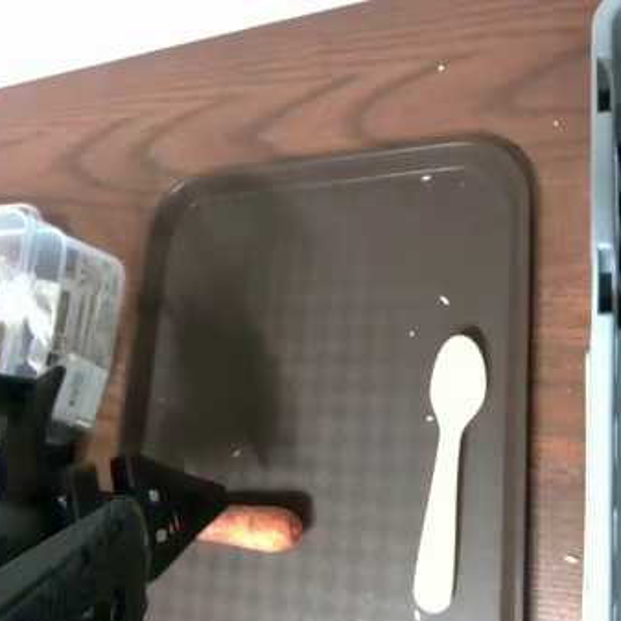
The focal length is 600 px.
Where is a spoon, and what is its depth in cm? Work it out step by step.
Pixel: (457, 374)
Edge pixels: (439, 611), (462, 336)
Size in the image = √((462 − 439)² + (611 − 336)²) = 276 px
Real size ≈ 16.0 cm
Distance = focal length × real size ÷ size in the image = 600 × 16.0 ÷ 276 = 34.8 cm
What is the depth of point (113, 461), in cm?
31.8
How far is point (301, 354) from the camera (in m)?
0.41
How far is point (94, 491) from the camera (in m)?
0.29
